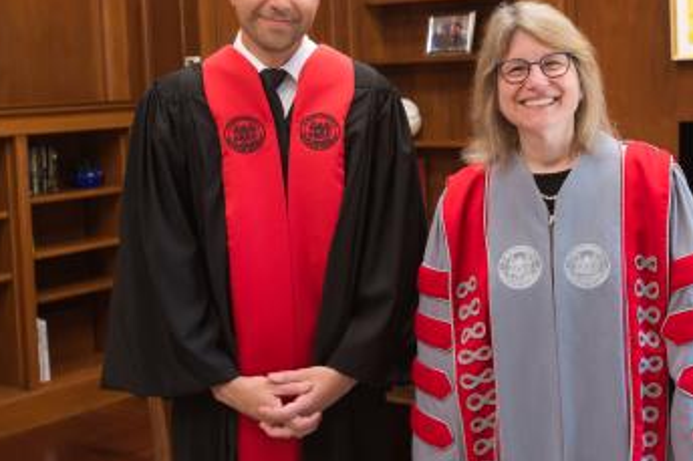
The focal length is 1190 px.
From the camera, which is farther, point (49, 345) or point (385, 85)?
point (49, 345)

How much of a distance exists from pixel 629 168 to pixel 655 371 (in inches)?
14.2

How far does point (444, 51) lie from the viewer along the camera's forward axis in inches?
251

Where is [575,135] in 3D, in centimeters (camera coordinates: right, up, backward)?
(41, 17, -213)

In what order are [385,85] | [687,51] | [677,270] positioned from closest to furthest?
[677,270]
[385,85]
[687,51]

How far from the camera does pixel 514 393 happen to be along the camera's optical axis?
7.01 ft

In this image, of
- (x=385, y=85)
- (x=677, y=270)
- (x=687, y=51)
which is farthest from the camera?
(x=687, y=51)

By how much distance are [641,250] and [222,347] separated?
86 centimetres

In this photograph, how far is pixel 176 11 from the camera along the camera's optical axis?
5849 millimetres

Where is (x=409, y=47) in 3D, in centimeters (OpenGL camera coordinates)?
(35, 103, -662)

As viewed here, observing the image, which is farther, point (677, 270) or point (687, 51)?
point (687, 51)

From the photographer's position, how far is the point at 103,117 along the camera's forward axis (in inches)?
221

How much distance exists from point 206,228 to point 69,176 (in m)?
3.54

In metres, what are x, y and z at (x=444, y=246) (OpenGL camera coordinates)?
(0.18, -0.03, -2.21)

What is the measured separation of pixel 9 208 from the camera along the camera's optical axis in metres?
5.28

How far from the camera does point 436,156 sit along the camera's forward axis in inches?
258

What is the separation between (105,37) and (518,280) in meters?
4.21

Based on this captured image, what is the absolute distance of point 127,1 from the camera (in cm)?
598

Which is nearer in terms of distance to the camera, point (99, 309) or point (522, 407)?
point (522, 407)

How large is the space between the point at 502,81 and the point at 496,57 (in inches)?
1.9

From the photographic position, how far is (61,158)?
5.85 metres

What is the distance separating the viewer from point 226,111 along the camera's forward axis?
2.40 m

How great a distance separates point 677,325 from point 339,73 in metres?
0.86
